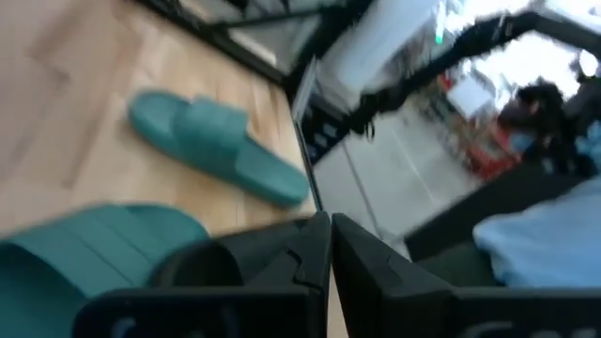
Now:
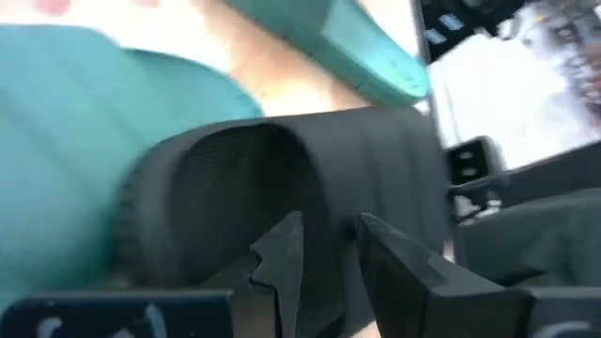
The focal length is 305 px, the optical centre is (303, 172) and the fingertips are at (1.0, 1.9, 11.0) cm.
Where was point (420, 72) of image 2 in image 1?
[302, 180]
